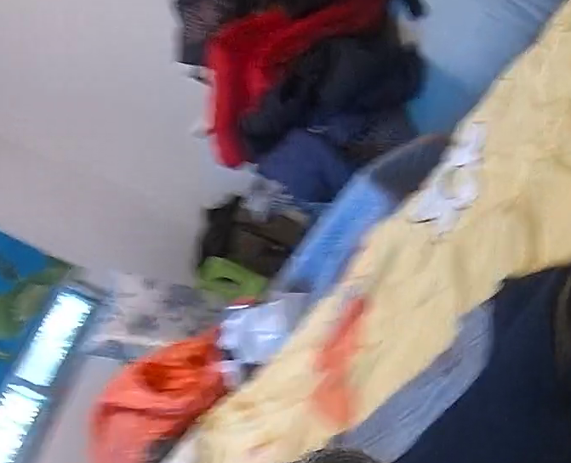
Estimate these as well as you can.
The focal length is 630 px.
Q: How much distance lies between the spot at 163,113 and the spot at 215,104, point to point (metres)? Tell me briefly.
A: Around 1.04 m.
Q: is the spot at 186,223 closer than 7 m to the camera
(yes/no)
A: yes
Q: How far does the camera sit from the spot at 104,375 (metres)? Tell me briefly.
A: 2.55 m from the camera.
Q: Work out how far the spot at 54,271 is from the camera's viewpoint. (Unit: metres) Tell me briefly.
A: The spot at 54,271 sits about 2.77 m away.
Q: Compared with the spot at 215,104, is the spot at 163,113 farther from the camera? (yes/no)
A: yes
Q: The spot at 39,35 — depth (metres)? Tell me briefly.
A: 2.60 m, roughly.
